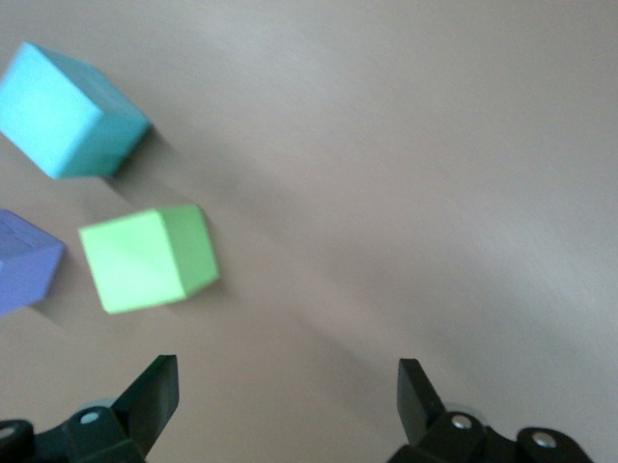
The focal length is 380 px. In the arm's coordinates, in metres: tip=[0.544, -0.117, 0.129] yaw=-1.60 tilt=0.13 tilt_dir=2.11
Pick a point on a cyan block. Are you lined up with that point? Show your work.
Cyan block: pixel (65, 116)
Spot straight below the gripper: (318, 286)
Error right in the image ≈ -0.152 m
Error up in the image ≈ 0.129 m
Image right, in the arm's axes = (cos(yaw), sin(yaw)) = (cos(-1.60), sin(-1.60)) = (-0.029, -1.000)
Image up, in the arm's axes = (-sin(yaw), cos(yaw)) = (1.000, -0.029)
Move = error right × image right + error up × image up = -0.152 × (-0.029, -1.000) + 0.129 × (1.000, -0.029) = (0.133, 0.148) m
New position = tip + move = (0.544, -0.117) + (0.133, 0.148) = (0.677, 0.031) m
Distance to move = √(0.133² + 0.148²) = 0.199 m
Lined up (within 0.02 m)? 0.199 ≥ 0.02, so no
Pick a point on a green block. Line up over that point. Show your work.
Green block: pixel (151, 258)
Spot straight below the gripper: (318, 286)
Error right in the image ≈ -0.102 m
Error up in the image ≈ 0.037 m
Image right, in the arm's axes = (cos(yaw), sin(yaw)) = (cos(-1.60), sin(-1.60)) = (-0.029, -1.000)
Image up, in the arm's axes = (-sin(yaw), cos(yaw)) = (1.000, -0.029)
Move = error right × image right + error up × image up = -0.102 × (-0.029, -1.000) + 0.037 × (1.000, -0.029) = (0.040, 0.101) m
New position = tip + move = (0.544, -0.117) + (0.040, 0.101) = (0.584, -0.016) m
Distance to move = √(0.040² + 0.101²) = 0.109 m
Already lined up (within 0.02 m)? 0.109 ≥ 0.02, so no
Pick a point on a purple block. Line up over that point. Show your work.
Purple block: pixel (31, 253)
Spot straight below the gripper: (318, 286)
Error right in the image ≈ -0.219 m
Error up in the image ≈ 0.034 m
Image right, in the arm's axes = (cos(yaw), sin(yaw)) = (cos(-1.60), sin(-1.60)) = (-0.029, -1.000)
Image up, in the arm's axes = (-sin(yaw), cos(yaw)) = (1.000, -0.029)
Move = error right × image right + error up × image up = -0.219 × (-0.029, -1.000) + 0.034 × (1.000, -0.029) = (0.040, 0.218) m
New position = tip + move = (0.544, -0.117) + (0.040, 0.218) = (0.584, 0.101) m
Distance to move = √(0.040² + 0.218²) = 0.222 m
Already lined up (within 0.02 m)? 0.222 ≥ 0.02, so no
